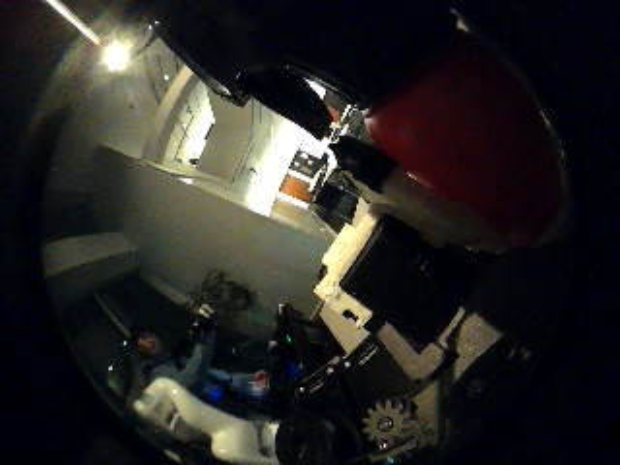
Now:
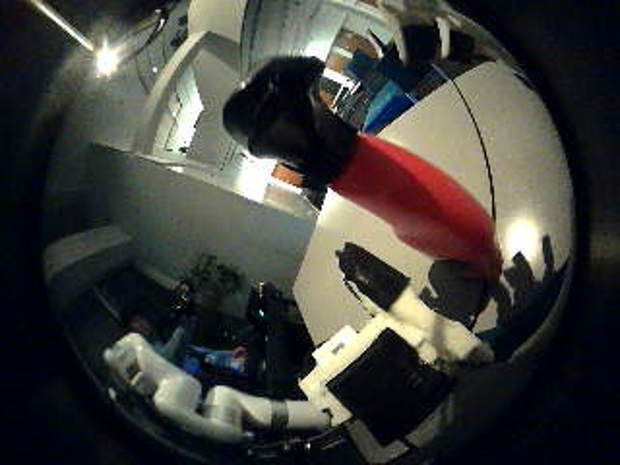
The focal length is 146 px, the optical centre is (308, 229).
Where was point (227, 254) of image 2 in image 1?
[239, 270]
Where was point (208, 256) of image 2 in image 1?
[219, 272]
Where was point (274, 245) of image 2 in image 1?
[287, 262]
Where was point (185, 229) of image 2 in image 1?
[195, 244]
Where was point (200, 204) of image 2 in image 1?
[212, 219]
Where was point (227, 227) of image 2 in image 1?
[240, 243]
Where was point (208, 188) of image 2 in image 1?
[221, 203]
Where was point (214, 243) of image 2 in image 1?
[225, 259]
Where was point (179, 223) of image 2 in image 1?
[189, 237]
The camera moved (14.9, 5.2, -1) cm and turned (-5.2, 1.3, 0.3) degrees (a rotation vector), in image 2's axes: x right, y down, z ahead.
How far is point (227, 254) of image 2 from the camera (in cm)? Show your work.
In image 1: (239, 270)
Lens distortion: too large to triangulate
Estimated depth ≈ 183.2 cm
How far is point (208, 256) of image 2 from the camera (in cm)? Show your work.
In image 1: (219, 272)
Lens distortion: too large to triangulate
Estimated depth ≈ 177.4 cm
